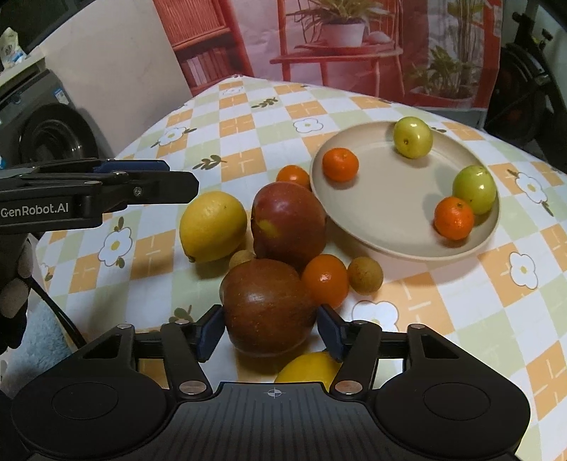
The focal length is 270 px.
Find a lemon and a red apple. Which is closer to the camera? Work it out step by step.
Lemon: pixel (213, 223), depth ≈ 20.5 cm
Red apple: pixel (288, 216), depth ≈ 18.2 cm
Compare the depths: 18.2 < 20.5
Closer: red apple
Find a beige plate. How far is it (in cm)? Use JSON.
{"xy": [386, 207], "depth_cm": 23.2}
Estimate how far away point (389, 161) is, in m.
0.264
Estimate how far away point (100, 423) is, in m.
0.037
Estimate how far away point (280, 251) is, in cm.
18.6
